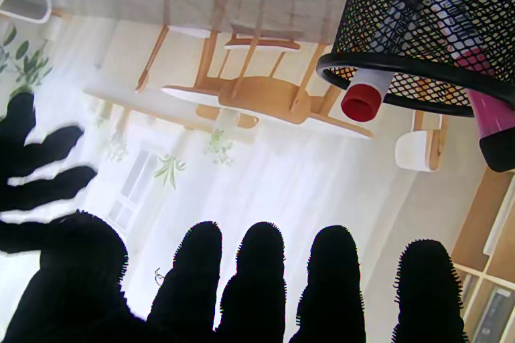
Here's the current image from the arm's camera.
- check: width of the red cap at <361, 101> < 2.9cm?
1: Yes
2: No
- 1
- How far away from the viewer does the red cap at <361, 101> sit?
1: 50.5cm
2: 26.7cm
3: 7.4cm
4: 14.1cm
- 4
